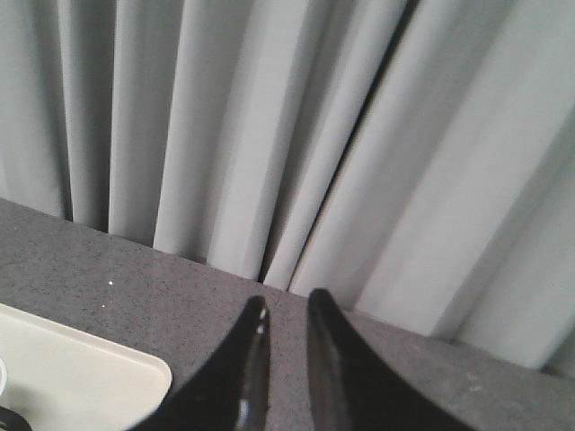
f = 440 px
Locate a curtain with one point.
287,135

Estimate depth: point 48,296.
About 611 millimeters.

Checking: how far is point 362,300 from my camera right now?
Point 362,300 sits about 741 millimeters away.

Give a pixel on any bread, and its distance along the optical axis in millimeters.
The camera can't see the bread from here.

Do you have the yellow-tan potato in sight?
No.

